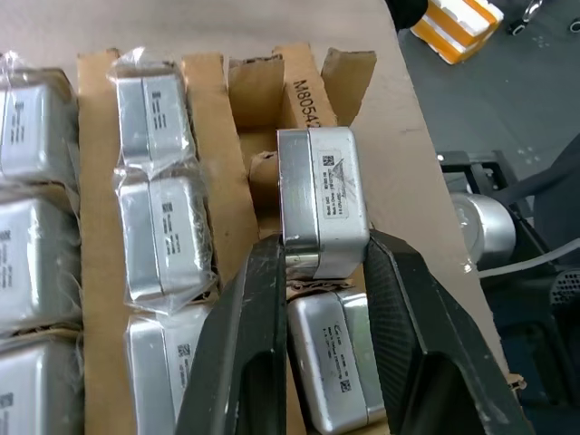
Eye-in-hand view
lens-to-point at (417, 291) distance	2.7 inches
lens-to-point at (126, 92) distance	4.7 inches
lens-to-point at (149, 340) distance	3.7 inches
lens-to-point at (98, 381) distance	3.9 inches
lens-to-point at (257, 145) distance	6.0 inches
